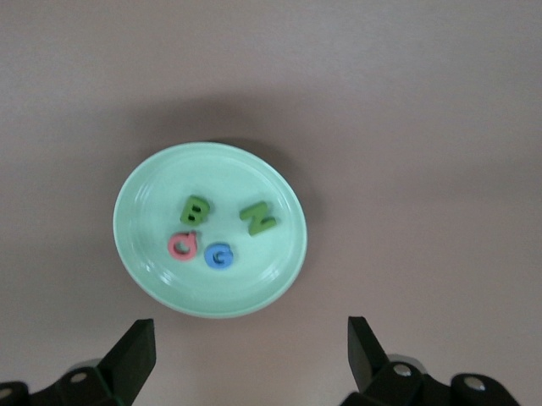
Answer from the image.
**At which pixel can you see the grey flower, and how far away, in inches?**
Not in the image

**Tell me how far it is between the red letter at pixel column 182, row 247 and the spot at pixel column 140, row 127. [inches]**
5.3

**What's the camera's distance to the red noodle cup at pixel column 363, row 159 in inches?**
No red noodle cup in this image

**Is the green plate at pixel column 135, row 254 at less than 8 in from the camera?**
No

